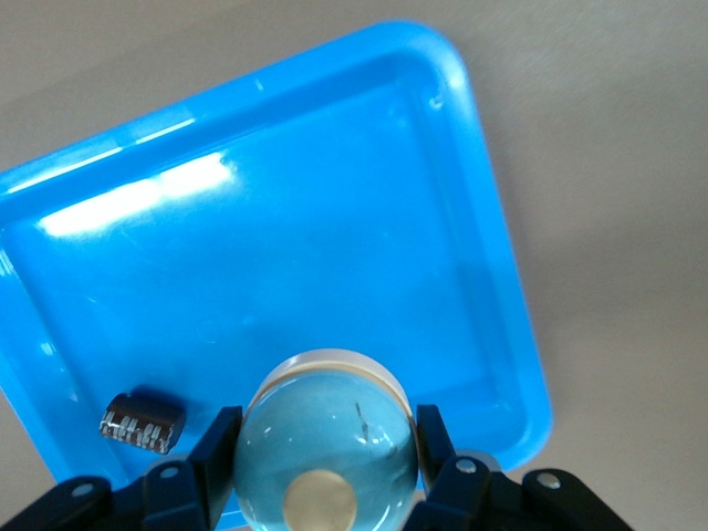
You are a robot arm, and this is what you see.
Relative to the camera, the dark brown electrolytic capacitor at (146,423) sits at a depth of 11 inches.
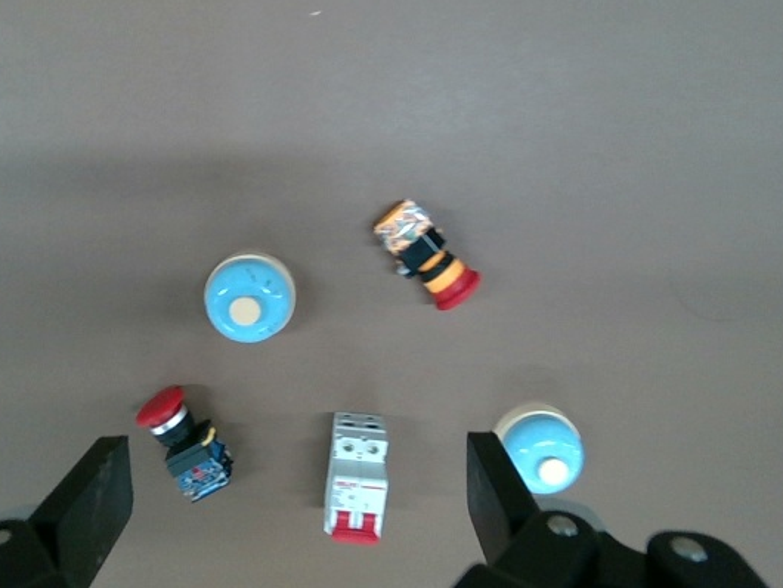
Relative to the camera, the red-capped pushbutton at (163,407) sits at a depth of 16 inches.
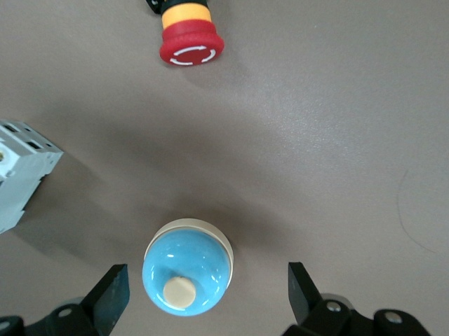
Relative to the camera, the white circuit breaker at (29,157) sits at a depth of 6 inches.
